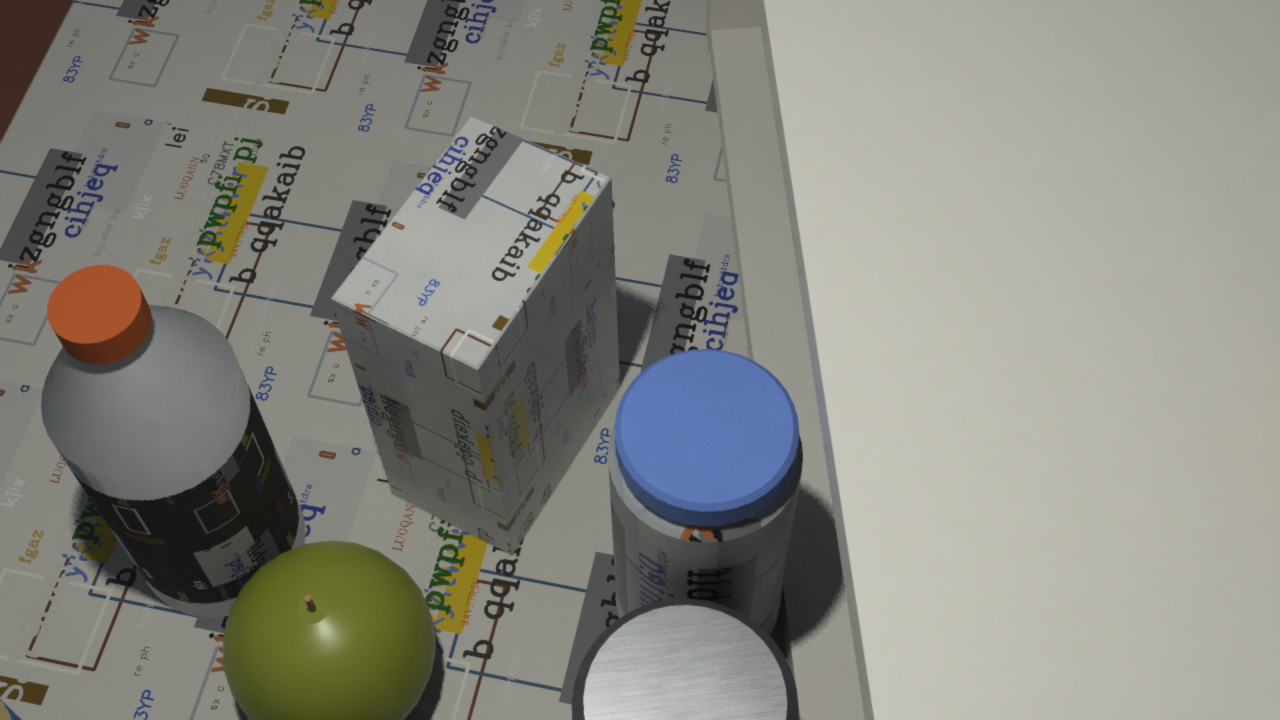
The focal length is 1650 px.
- point-to-point distance the box at (487,330)–the bottle at (166,441): 11.4 centimetres
- the bottle at (166,441) distance from lens: 55.7 centimetres
- distance camera to the box at (487,330): 55.7 centimetres
- depth reading for the jar at (704,484): 52.9 centimetres
- the surface at (191,330) distance from viewpoint: 56.9 centimetres
